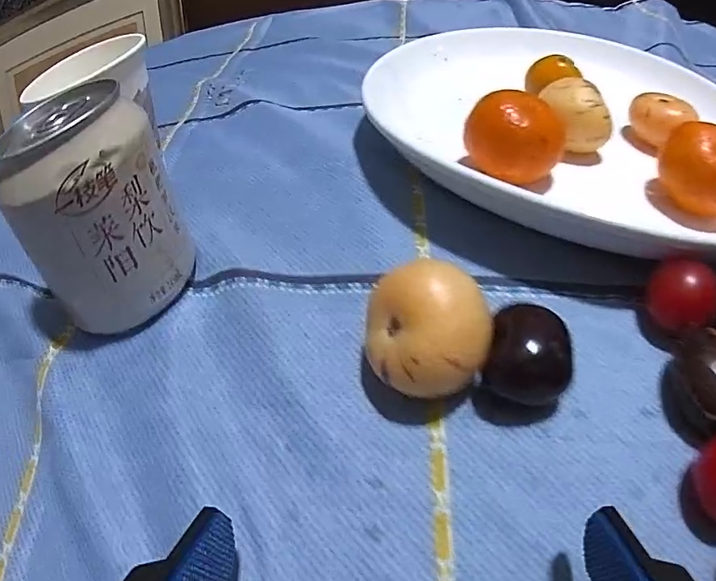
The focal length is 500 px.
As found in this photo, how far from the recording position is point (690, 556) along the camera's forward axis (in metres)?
0.108

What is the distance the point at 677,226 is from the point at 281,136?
8.60 inches

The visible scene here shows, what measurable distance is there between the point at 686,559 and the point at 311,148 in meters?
0.257

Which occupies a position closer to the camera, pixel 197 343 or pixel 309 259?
pixel 197 343

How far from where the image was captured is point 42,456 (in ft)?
0.501

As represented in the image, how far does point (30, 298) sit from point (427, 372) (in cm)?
19.2

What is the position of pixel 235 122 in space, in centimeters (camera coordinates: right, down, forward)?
(-8.0, -11.2, 30.9)

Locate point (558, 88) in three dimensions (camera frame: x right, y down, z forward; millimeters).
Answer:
(96, -106, 224)

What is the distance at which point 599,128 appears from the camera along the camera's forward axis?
0.217 meters

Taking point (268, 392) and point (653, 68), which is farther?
point (653, 68)

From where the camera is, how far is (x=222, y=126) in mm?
308

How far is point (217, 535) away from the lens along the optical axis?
0.343ft

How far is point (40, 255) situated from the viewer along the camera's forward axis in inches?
6.16

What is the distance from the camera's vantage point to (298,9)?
1.105 meters

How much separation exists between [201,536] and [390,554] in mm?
55

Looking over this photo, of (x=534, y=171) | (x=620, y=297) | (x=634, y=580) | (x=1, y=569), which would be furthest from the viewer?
(x=534, y=171)

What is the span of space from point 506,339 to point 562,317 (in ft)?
0.150

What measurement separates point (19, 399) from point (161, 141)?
0.650 ft

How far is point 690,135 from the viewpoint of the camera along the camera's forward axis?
0.602ft

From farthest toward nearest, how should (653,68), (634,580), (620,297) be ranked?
1. (653,68)
2. (620,297)
3. (634,580)

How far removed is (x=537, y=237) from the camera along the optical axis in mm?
204

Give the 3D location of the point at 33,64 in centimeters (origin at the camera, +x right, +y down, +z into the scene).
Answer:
(-86.5, -64.5, 103.0)
